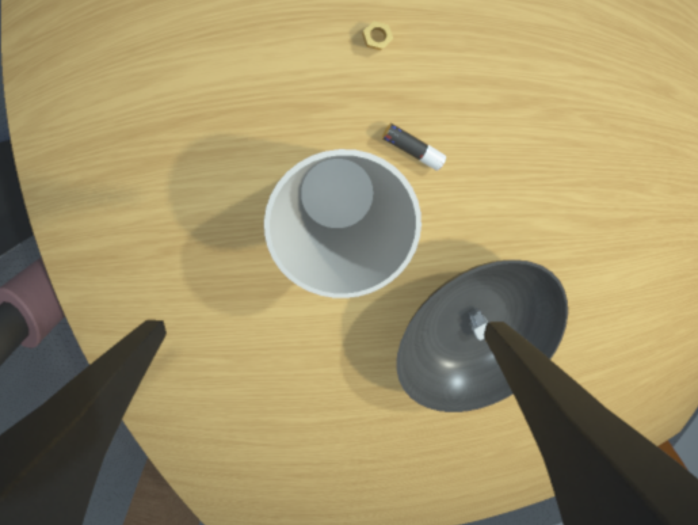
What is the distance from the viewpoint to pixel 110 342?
315mm

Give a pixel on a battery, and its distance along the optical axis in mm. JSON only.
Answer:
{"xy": [414, 147], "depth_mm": 241}

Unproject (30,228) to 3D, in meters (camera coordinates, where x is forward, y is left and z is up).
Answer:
(0.840, 1.132, 0.121)

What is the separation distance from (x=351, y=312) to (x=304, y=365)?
0.264ft

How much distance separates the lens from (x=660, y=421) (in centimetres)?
54.8

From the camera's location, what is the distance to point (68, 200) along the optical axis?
24.3 centimetres

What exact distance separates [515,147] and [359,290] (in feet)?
0.610

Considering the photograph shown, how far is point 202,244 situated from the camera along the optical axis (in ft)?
0.905

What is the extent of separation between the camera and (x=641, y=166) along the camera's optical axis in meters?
0.271

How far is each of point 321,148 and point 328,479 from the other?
1.512ft

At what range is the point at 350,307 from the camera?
0.313 meters

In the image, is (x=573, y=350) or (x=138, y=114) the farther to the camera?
(x=573, y=350)

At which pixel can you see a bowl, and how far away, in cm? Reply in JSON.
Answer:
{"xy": [452, 346], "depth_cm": 33.9}

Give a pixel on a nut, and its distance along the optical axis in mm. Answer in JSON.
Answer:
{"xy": [382, 30], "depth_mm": 209}

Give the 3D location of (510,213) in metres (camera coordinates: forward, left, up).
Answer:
(0.285, -0.146, 0.043)

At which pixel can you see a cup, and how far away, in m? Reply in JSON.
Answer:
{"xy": [342, 223], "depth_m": 0.273}

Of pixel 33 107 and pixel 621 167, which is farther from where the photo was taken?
pixel 621 167

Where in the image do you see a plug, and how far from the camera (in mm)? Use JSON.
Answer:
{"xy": [477, 323], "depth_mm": 313}

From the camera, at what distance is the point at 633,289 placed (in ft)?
1.119

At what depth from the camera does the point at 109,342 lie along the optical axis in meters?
0.315

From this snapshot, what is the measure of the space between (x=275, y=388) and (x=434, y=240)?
0.229 m

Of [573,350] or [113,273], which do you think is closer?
[113,273]
